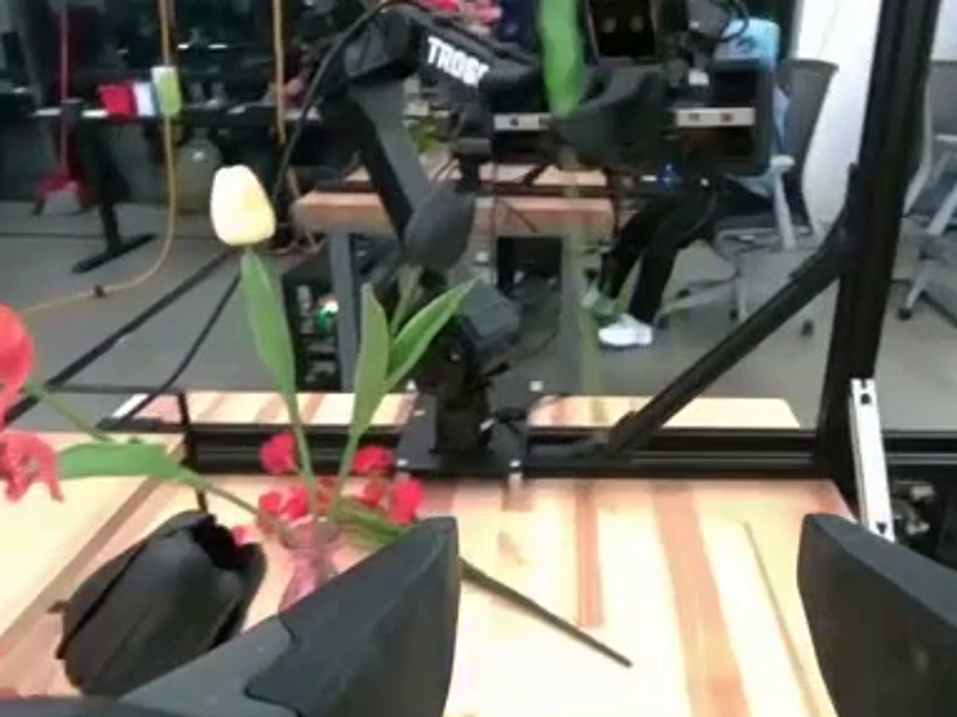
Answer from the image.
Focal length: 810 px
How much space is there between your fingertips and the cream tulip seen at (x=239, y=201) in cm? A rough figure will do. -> 43 cm
